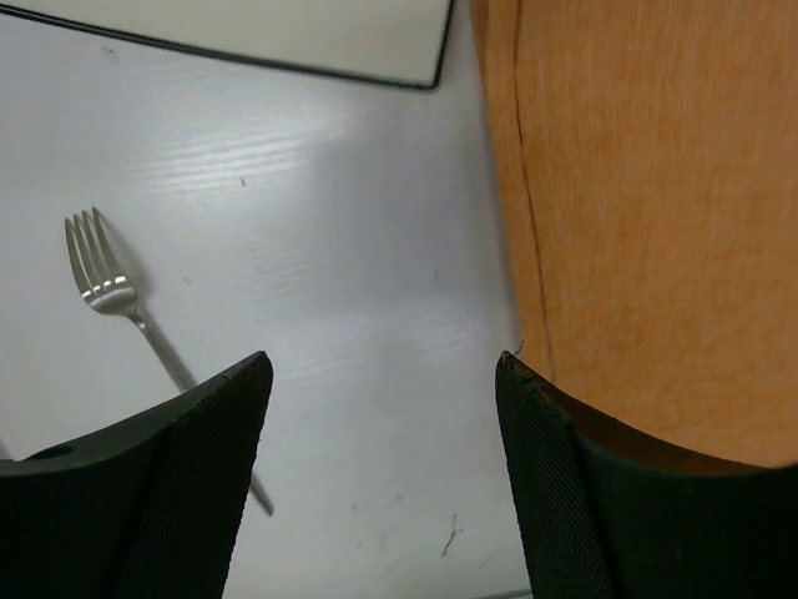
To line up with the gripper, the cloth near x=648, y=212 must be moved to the left in this image.
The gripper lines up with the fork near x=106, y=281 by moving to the left.
